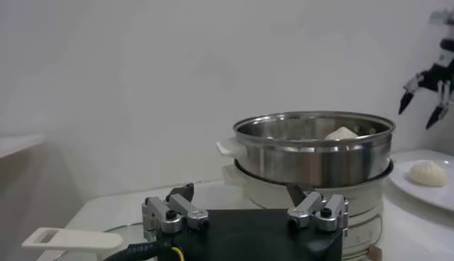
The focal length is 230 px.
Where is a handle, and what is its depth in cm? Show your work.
Pixel: (232, 150)
Edges: (219, 152), (242, 145)
Apparent size = sqrt((242 - 219)**2 + (152 - 145)**2) = 24 px
True size ~ 4.3 cm
Depth = focal length * true size / apparent size = 230 * 4.3 / 24 = 41.2 cm
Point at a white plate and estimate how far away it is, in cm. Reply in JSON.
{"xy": [437, 196], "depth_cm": 55.6}
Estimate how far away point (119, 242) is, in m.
0.39
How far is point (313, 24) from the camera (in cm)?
71.3
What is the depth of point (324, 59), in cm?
74.6
